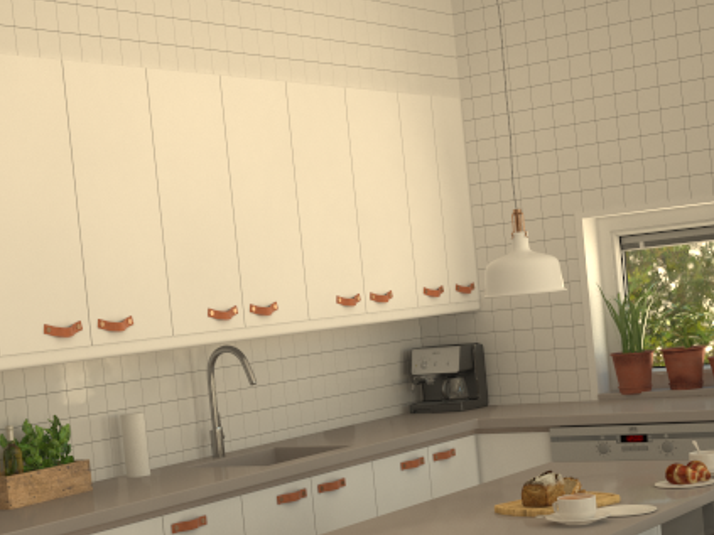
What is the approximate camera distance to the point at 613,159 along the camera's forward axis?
21.3 ft

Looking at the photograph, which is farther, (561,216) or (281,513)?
(561,216)

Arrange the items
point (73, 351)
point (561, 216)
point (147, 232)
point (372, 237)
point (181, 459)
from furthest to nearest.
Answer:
point (561, 216), point (372, 237), point (181, 459), point (147, 232), point (73, 351)

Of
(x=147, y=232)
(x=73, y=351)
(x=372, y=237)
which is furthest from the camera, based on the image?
(x=372, y=237)

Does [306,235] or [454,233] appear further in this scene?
[454,233]

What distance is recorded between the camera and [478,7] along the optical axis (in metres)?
6.82

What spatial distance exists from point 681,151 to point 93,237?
269 cm

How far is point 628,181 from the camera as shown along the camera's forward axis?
21.2 feet

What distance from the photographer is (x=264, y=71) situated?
5.67 metres

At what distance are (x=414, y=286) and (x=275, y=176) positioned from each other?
102 cm

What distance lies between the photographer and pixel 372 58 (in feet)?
20.7

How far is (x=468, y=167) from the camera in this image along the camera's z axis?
688cm

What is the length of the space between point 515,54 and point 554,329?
4.01 ft

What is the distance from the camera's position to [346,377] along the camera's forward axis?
6505 millimetres

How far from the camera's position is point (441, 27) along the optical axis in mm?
6806

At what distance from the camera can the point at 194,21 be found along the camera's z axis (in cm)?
535

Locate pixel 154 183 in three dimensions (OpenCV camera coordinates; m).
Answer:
(-0.69, -0.29, 5.07)

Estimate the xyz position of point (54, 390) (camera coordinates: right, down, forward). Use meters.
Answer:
(-1.03, 0.42, 5.03)

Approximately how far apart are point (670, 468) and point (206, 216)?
6.23 ft

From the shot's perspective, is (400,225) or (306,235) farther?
(400,225)

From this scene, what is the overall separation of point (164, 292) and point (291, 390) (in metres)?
1.24

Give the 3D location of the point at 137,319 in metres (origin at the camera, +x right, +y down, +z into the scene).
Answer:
(-0.73, 0.17, 4.93)

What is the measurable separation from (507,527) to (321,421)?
2.58 meters
